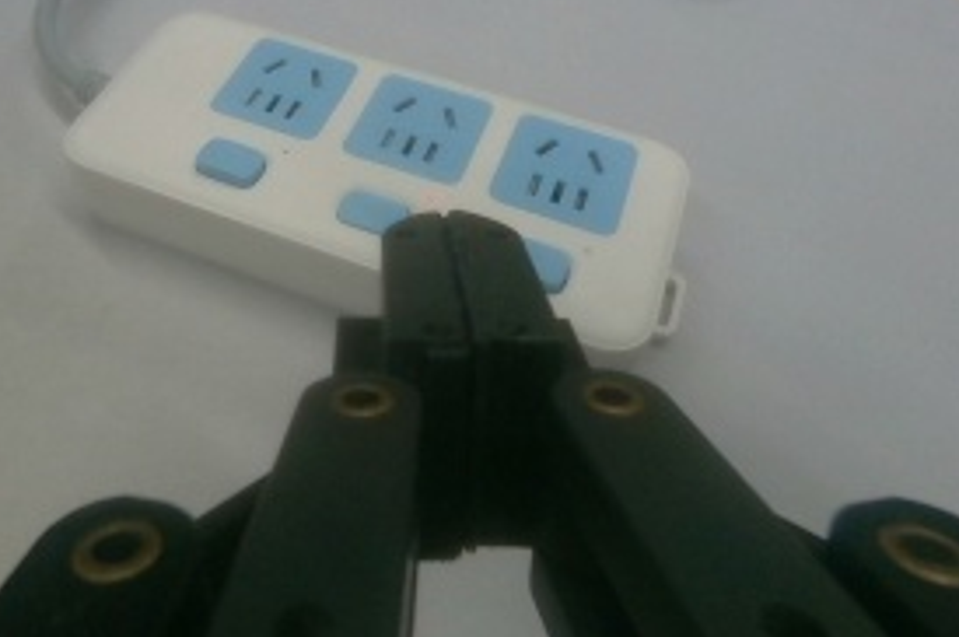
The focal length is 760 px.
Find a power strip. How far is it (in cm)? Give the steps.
Position in the image: (260, 145)
Opposite edges: (87, 107), (673, 274)
Apparent span = sqrt((673 - 87)^2 + (274 - 107)^2) = 609 px
Physical span: about 16.7 cm
Depth = focal length * physical span / apparent span = 760 * 16.7 / 609 = 20.8 cm
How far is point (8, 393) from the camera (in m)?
0.200
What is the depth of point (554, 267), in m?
0.187
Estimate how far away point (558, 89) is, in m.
0.268
